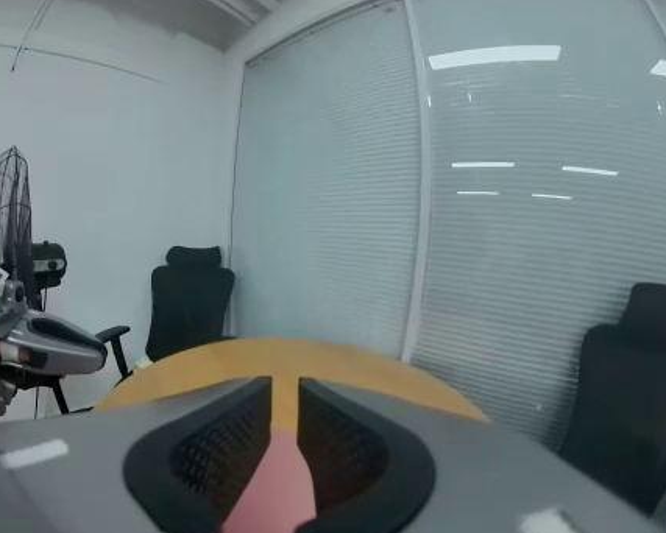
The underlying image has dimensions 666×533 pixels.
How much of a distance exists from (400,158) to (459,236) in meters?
0.352

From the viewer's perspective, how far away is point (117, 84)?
0.765m

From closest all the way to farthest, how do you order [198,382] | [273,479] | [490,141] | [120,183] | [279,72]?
[273,479], [198,382], [490,141], [120,183], [279,72]

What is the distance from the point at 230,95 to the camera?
128.9 cm

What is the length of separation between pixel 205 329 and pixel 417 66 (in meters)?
1.633

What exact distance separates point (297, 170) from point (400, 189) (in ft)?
1.661

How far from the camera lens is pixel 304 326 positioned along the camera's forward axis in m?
1.099

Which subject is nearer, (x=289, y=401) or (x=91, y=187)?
(x=289, y=401)

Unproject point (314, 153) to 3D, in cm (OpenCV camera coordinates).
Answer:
(-7.4, -52.3, 102.1)

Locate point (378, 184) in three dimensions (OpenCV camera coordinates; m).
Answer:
(0.180, -0.314, 0.888)

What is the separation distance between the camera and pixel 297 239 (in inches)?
43.07

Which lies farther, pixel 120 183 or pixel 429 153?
pixel 120 183

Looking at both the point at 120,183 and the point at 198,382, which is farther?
the point at 120,183

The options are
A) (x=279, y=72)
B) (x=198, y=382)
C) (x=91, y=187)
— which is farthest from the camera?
(x=279, y=72)

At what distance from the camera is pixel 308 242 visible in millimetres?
1064

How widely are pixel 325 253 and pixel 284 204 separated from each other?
336 millimetres

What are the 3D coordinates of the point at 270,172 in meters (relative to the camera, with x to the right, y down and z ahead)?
(-0.320, -0.506, 1.160)

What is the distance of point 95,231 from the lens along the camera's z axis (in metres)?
0.848

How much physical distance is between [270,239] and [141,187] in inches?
33.26

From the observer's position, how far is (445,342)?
80.0 centimetres

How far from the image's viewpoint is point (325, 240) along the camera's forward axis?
1.021 m

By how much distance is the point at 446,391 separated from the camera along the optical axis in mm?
665

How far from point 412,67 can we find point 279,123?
69.8 cm
